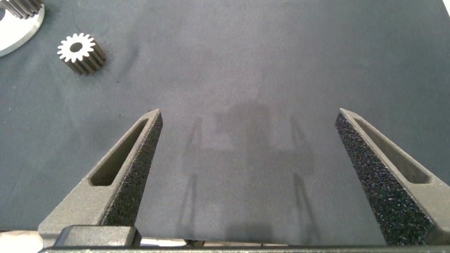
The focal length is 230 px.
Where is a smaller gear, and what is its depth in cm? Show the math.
Location: (81, 55)
Edges: (67, 65), (96, 42)
Span in pixels = sqrt((96 - 67)^2 + (65 - 42)^2) = 37 px
Real span ≈ 4.1 cm
Depth = focal length * real span / span in pixels = 230 * 4.1 / 37 = 25.5 cm
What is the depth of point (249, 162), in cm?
23.2
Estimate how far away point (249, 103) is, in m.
0.257
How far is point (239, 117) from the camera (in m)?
0.250
